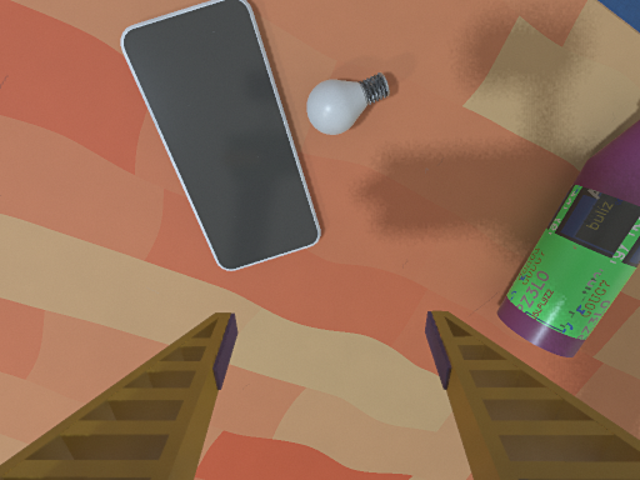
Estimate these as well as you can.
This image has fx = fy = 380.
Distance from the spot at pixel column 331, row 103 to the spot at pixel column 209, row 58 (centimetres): 7
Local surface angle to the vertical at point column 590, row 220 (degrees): 28
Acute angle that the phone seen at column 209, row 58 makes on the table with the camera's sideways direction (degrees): 74
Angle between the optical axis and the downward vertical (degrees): 23
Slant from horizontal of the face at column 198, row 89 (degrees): 0
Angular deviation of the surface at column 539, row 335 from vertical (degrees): 50
